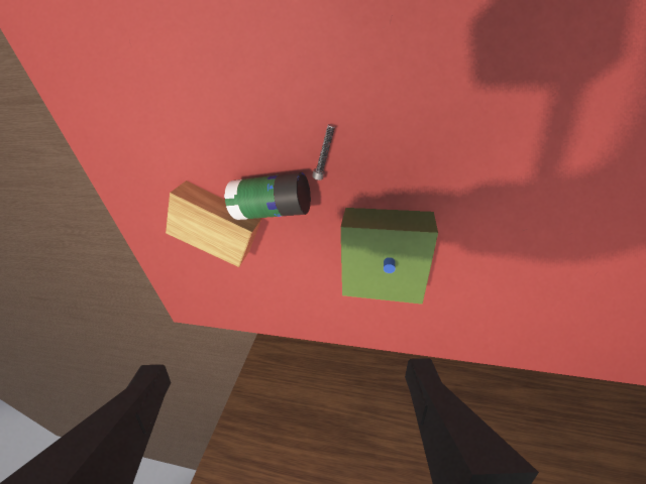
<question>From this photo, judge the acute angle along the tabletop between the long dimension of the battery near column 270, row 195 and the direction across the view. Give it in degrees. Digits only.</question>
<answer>12</answer>
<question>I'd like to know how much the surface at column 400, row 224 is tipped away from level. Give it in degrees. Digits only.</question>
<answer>90</answer>
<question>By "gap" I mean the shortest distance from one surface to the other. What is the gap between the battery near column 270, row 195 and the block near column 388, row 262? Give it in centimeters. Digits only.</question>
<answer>2.8</answer>
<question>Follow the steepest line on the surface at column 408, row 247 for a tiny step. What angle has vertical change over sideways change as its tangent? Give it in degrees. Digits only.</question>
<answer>0</answer>
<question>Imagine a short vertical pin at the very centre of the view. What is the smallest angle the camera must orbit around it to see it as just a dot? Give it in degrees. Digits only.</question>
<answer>38</answer>
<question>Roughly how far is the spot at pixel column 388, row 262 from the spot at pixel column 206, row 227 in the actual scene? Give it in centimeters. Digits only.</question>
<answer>16.0</answer>
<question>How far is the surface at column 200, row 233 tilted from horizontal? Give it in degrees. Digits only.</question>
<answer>0</answer>
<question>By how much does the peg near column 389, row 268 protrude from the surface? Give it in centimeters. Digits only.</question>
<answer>0.9</answer>
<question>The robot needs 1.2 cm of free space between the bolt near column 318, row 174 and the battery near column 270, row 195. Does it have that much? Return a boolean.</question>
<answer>false</answer>
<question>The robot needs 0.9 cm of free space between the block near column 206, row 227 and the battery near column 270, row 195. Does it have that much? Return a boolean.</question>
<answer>false</answer>
